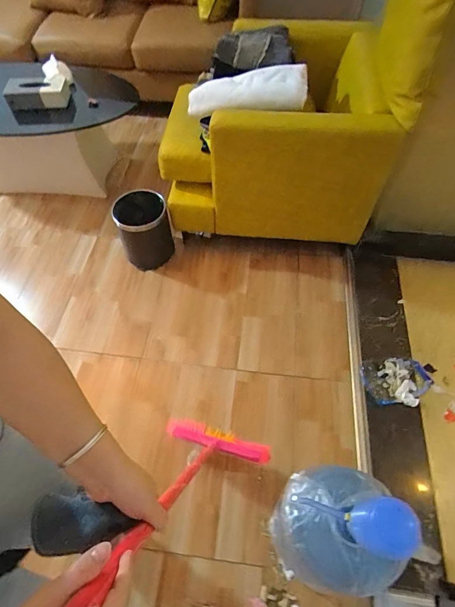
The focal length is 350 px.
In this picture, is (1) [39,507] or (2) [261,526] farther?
(2) [261,526]

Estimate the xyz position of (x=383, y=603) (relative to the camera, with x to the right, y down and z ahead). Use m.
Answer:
(0.398, 0.765, 0.904)

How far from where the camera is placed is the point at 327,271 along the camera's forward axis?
151.8 centimetres

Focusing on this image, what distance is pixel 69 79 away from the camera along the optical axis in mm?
1519

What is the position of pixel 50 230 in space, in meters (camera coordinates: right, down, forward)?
(-0.837, -0.347, 1.679)

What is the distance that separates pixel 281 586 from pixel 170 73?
2055 millimetres

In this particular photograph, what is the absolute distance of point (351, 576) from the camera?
0.714 m

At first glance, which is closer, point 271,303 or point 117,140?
point 271,303

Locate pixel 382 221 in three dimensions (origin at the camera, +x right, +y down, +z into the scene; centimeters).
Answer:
(63.1, -33.3, 144.7)

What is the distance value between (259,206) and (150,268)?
1.801ft

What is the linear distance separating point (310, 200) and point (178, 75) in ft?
3.135

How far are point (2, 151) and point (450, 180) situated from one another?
2036 millimetres

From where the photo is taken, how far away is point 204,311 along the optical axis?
4.801ft

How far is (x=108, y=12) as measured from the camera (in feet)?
5.612

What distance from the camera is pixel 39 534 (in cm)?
40.9

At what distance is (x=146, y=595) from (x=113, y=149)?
1947 mm

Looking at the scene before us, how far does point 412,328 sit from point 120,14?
6.563 feet

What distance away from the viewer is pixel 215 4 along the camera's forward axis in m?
1.621

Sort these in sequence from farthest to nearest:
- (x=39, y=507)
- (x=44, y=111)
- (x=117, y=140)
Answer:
(x=117, y=140) → (x=44, y=111) → (x=39, y=507)

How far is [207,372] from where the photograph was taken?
1.337 metres

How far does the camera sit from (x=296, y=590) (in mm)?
991

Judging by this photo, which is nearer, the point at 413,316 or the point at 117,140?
the point at 413,316

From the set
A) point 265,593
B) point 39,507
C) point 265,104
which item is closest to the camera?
point 39,507
